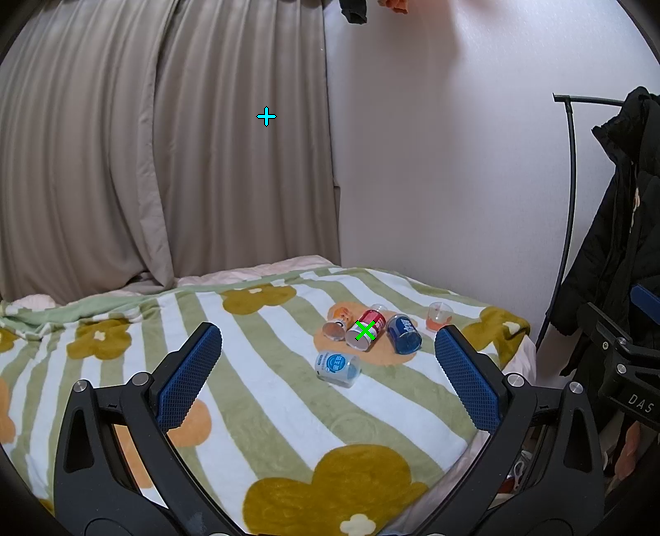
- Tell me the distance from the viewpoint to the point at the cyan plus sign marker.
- 1.144 m
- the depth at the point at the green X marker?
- 0.552 m
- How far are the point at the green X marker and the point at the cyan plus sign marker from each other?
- 1.132 m
